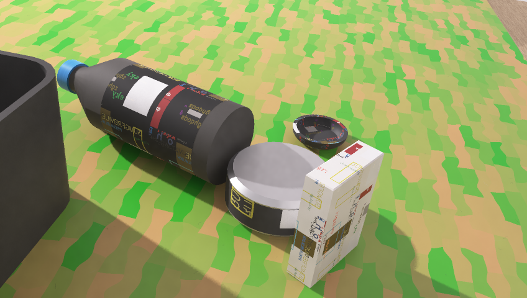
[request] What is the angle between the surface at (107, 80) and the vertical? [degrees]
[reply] 53
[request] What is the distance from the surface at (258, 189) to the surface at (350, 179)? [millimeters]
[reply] 84
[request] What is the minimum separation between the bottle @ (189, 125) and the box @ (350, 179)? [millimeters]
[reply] 94
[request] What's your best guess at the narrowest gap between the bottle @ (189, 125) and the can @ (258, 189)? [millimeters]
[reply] 6
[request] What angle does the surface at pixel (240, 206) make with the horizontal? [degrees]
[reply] 90
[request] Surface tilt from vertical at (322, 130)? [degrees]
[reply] 89
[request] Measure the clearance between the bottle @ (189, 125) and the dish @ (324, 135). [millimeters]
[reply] 59
